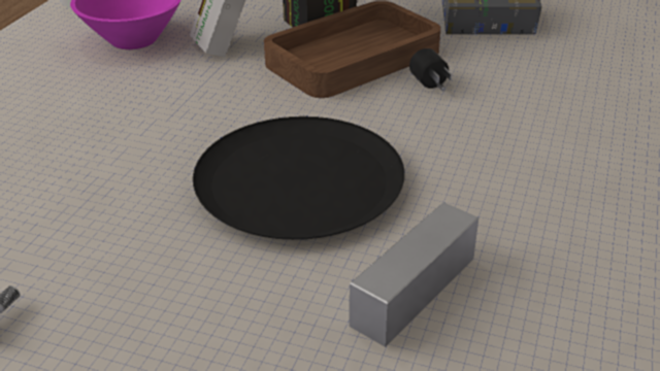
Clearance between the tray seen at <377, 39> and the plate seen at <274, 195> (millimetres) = 52 mm
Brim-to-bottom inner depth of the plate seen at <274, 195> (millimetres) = 9 mm
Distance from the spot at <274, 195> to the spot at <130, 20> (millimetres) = 275 mm
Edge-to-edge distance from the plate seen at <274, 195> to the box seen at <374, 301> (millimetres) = 44 mm
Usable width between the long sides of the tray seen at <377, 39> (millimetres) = 83 mm
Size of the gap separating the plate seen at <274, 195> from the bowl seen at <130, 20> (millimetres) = 182 mm
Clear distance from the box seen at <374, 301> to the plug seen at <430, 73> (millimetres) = 205 mm
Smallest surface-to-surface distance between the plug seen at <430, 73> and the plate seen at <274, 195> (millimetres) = 95 mm
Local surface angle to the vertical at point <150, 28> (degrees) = 35°
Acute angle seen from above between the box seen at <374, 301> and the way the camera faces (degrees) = 40°
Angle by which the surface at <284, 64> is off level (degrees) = 90°
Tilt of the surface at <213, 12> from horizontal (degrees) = 65°
